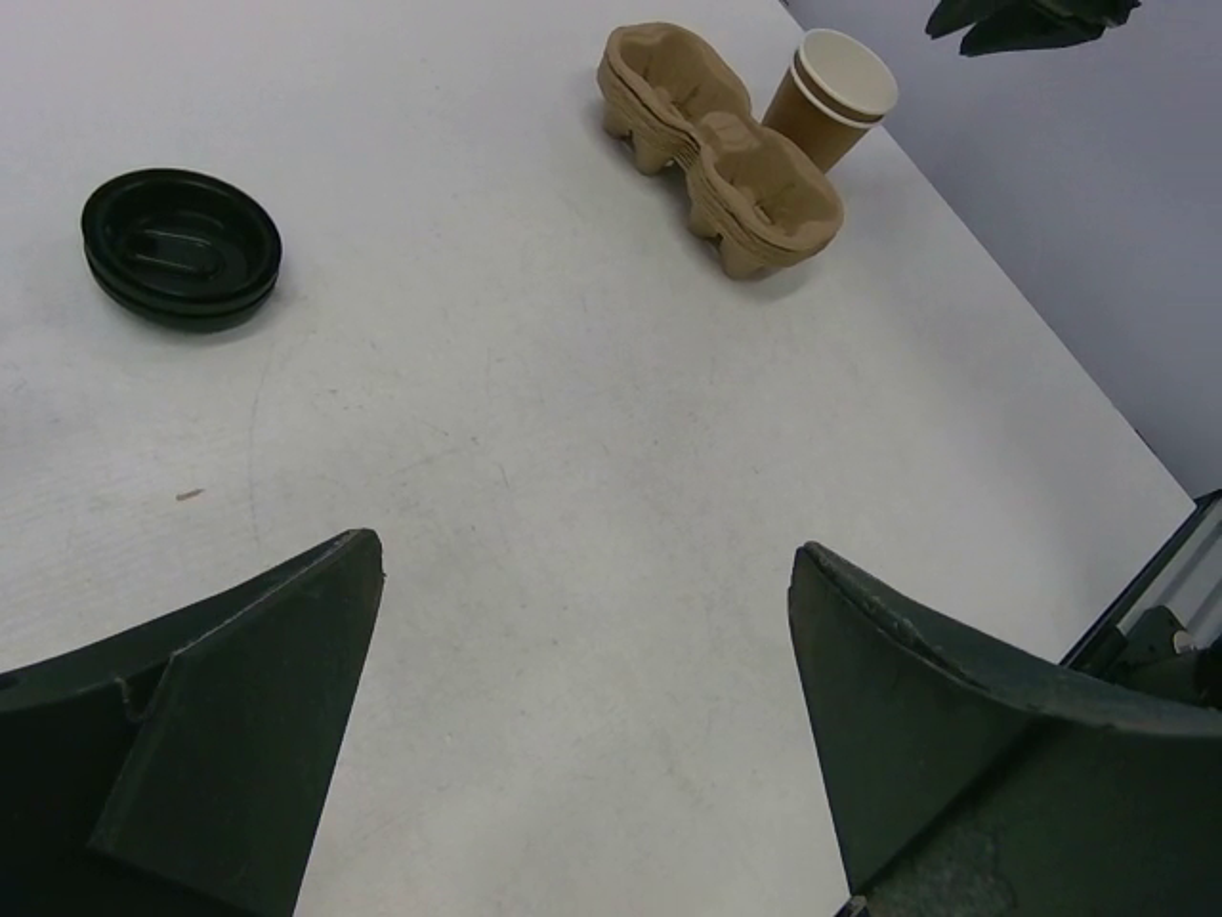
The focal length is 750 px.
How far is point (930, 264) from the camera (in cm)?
67.2
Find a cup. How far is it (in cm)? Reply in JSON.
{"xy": [837, 86], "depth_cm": 55.2}
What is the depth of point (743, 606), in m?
0.446
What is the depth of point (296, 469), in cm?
38.3
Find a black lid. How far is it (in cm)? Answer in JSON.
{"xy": [180, 247], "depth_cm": 39.2}
